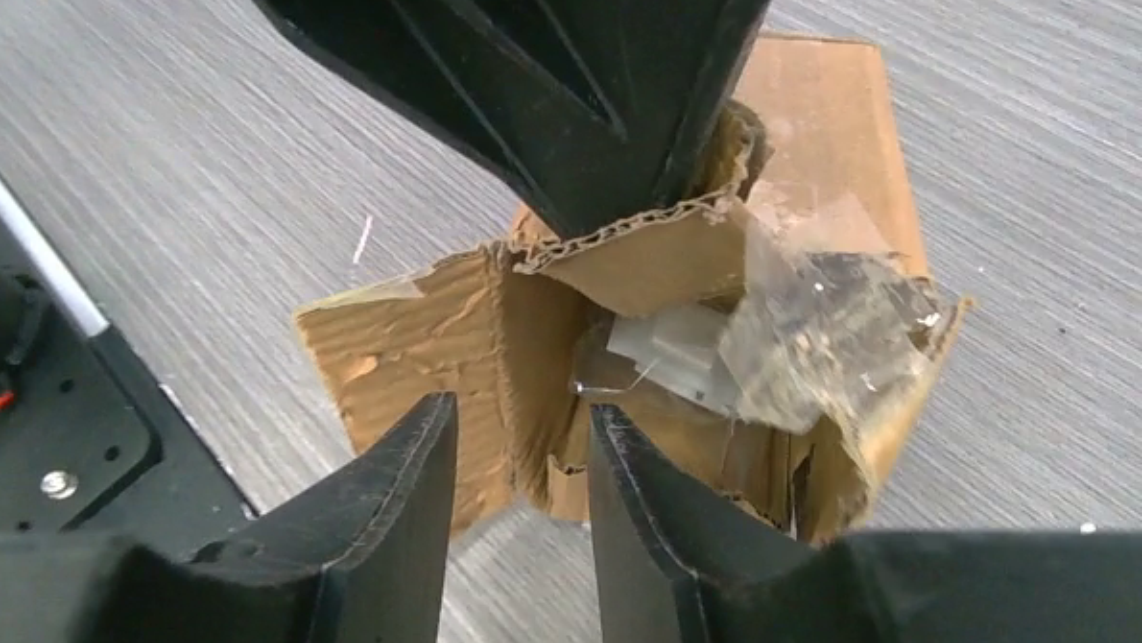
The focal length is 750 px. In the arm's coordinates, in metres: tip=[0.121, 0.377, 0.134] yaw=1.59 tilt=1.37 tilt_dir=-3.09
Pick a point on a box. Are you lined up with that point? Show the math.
Box: pixel (858, 286)
Spot straight below the gripper: (578, 553)
Error right in the image ≈ 0.061 m
Error up in the image ≈ 0.009 m
Image right, in the arm's axes = (cos(yaw), sin(yaw)) = (cos(1.59), sin(1.59)) = (-0.019, 1.000)
Image up, in the arm's axes = (-sin(yaw), cos(yaw)) = (-1.000, -0.019)
Move = error right × image right + error up × image up = 0.061 × (-0.019, 1.000) + 0.009 × (-1.000, -0.019) = (-0.010, 0.061) m
Goal = tip + move = (0.121, 0.377) + (-0.010, 0.061) = (0.111, 0.438) m
Length of the move = √((-0.010)² + 0.061²) = 0.062 m
Lined up (within 0.02 m)? 0.062 ≥ 0.02, so no
